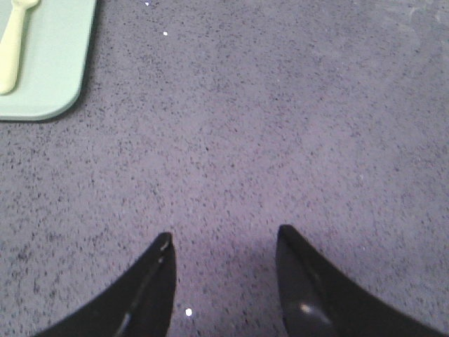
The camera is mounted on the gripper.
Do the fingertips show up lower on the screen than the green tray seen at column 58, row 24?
yes
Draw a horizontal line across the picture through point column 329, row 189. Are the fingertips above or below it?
below
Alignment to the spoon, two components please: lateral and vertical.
left: 20.3 cm / up: 6.2 cm
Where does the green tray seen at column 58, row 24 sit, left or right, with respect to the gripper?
left
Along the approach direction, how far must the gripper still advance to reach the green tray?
27.0 cm
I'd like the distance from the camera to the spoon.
32.7 cm
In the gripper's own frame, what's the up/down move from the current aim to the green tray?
up: 7.5 cm
